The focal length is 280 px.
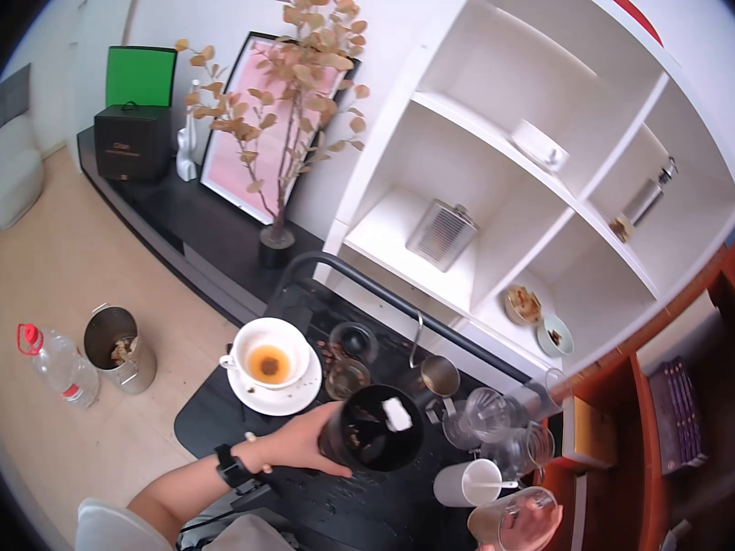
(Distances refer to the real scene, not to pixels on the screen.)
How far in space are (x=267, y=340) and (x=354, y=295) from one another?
1.840 feet

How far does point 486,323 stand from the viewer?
65.5 centimetres

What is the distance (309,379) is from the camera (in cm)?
41.5

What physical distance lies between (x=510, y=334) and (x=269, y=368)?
1.911 feet

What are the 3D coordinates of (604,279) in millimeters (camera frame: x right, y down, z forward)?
(955, 19, 847)

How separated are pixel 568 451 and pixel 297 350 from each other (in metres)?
0.70

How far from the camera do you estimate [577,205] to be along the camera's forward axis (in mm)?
389

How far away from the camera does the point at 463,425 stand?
1.451 ft

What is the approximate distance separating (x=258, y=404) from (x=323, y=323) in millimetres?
199

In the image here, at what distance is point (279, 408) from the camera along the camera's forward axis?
36.5 centimetres

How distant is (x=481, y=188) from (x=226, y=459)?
1.06 meters

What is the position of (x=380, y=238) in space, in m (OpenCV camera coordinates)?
(0.036, -0.101, 0.783)

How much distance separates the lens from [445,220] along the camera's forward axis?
613 mm

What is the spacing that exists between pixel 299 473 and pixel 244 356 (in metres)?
0.19

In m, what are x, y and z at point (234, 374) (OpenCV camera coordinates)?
(-0.203, 0.149, 0.377)

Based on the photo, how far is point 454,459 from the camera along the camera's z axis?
40.0 centimetres

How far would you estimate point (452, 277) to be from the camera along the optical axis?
0.73 meters

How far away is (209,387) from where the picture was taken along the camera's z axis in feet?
1.16
